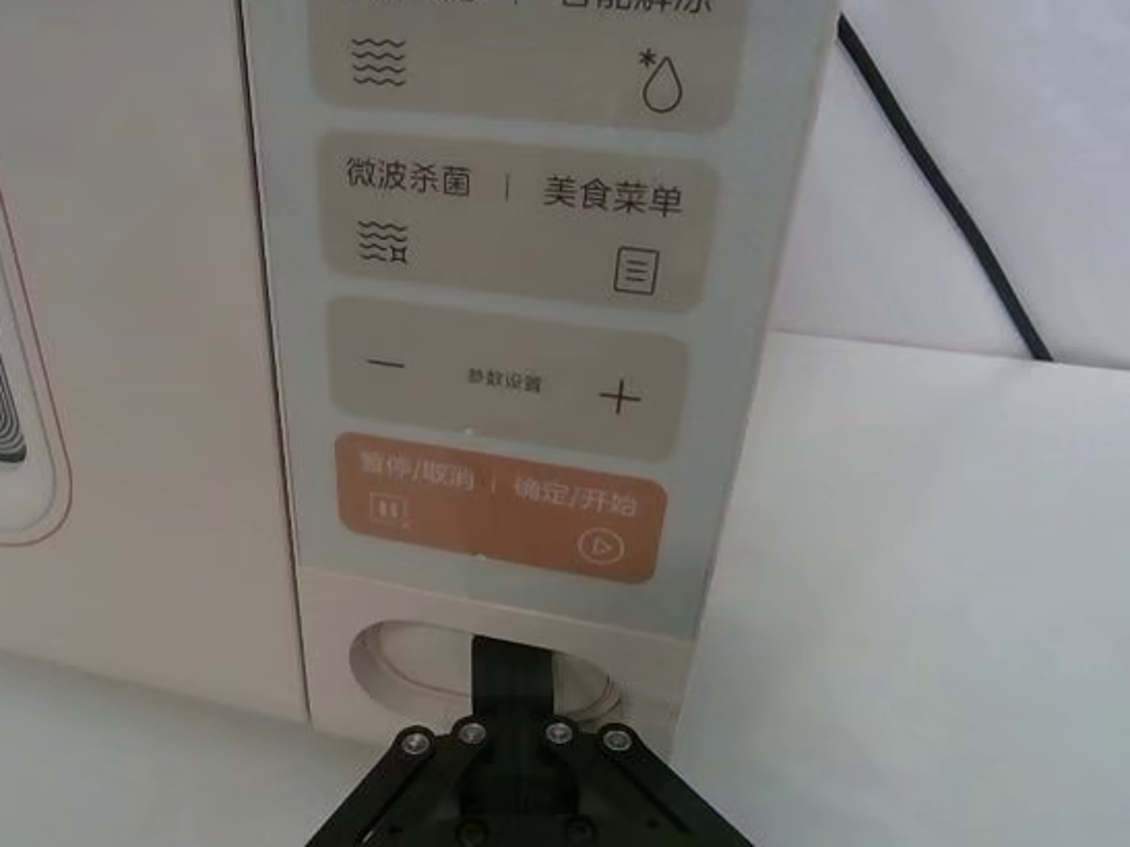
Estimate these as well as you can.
> Please give distance of the orange key at pixel (498,511) from the wide cream button at pixel (422,664).
Options: 1.3 inches | 0.8 inches | 2.2 inches
2.2 inches
> Need depth of the wide cream button from the camera.
Options: 3.2 inches | 1.5 inches | 7.1 inches
7.1 inches
> Estimate the physical length of the orange key from the picture.
Options: 2.3 inches | 1.2 inches | 0.6 inches
2.3 inches
> Give me the depth of the orange key.
Options: 5.7 inches | 12.0 inches
5.7 inches
